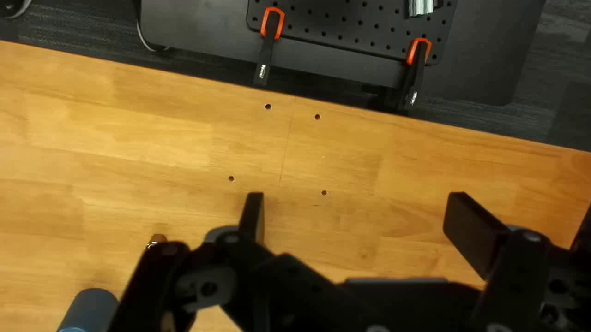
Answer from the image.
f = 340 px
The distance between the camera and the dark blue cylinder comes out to 56.0 centimetres.
